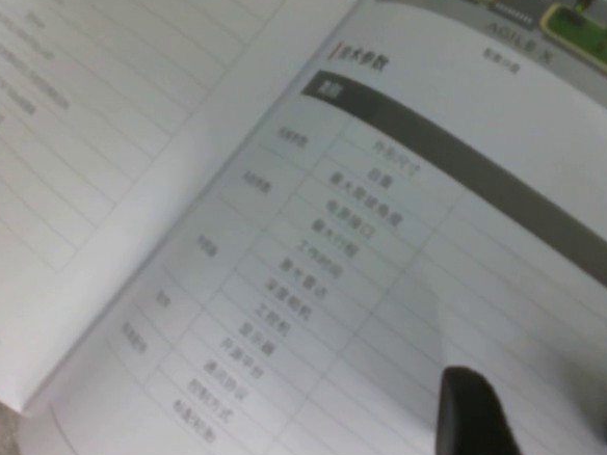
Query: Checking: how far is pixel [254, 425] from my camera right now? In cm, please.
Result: 12.9 cm or so.
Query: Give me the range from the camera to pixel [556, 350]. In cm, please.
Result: 12.4 cm from the camera.
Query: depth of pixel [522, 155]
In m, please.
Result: 0.137 m from the camera.
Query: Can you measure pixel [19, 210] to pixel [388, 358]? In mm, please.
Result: Best guess: 105 mm.
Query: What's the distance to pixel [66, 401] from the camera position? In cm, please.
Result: The camera is 14.8 cm from pixel [66, 401].
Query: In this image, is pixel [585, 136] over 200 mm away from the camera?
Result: no
